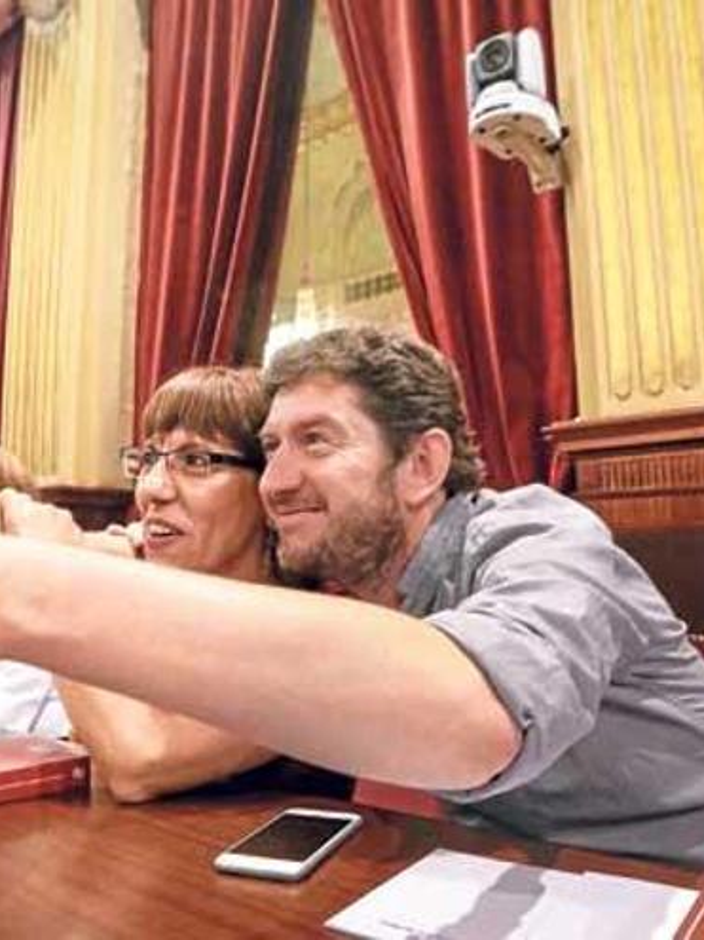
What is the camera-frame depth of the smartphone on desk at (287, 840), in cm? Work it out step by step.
Opposite edges: (212, 865), (362, 820)
Real span parallel to the image plane ≈ 12.7 cm
Span in the image = √((362 - 212)² + (865 - 820)²) = 157 px
Focal length ≈ 840 px
Distance from the camera = focal length · real span / span in the image = 840 · 12.7 / 157 = 67.9 cm
